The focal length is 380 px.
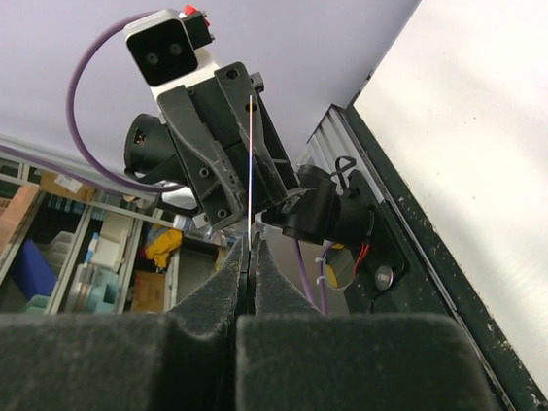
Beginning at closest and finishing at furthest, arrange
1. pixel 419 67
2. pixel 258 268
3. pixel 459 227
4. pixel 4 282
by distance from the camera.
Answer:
pixel 258 268
pixel 459 227
pixel 419 67
pixel 4 282

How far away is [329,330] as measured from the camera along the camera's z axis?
1.33 inches

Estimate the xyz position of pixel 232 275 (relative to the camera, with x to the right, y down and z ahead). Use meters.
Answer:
(-0.011, 0.019, 0.105)

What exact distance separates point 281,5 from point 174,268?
2263mm

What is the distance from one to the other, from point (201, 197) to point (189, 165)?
0.024 m

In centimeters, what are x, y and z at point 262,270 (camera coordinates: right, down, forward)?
(-0.3, 1.8, 10.8)

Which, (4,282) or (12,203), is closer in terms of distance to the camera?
(4,282)

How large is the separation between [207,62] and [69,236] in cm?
256.2

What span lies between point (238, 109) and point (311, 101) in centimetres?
50.0

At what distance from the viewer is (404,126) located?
0.514 meters

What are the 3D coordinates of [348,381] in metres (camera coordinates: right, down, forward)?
(0.006, 0.014, 0.031)

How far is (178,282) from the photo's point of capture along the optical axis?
105.13 inches

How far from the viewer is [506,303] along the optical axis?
0.325 metres

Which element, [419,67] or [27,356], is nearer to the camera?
[27,356]

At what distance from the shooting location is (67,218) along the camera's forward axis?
8.521 feet

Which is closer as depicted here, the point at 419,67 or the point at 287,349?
the point at 287,349

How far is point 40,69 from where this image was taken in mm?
606

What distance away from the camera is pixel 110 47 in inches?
23.41

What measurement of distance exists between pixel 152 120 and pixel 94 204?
244.7cm

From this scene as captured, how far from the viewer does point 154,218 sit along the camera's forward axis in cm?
270.3

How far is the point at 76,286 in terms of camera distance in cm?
218.7

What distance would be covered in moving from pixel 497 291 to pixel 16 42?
723 millimetres

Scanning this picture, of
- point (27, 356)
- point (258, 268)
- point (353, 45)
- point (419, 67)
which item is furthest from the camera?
point (353, 45)
